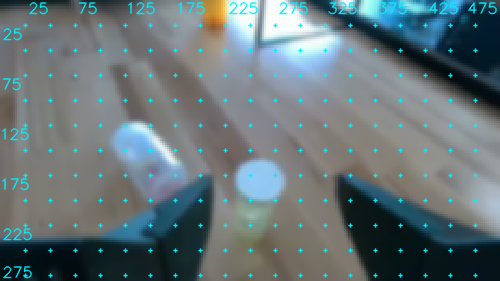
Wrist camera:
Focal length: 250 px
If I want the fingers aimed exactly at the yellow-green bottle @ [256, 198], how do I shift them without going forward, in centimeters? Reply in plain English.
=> I'd say 1.0 centimetres left and 1.6 centimetres down.
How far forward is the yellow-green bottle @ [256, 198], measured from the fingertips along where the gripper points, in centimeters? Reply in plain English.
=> Estimated 1.4 centimetres.
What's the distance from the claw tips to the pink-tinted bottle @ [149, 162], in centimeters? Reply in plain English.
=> Roughly 10.9 centimetres.
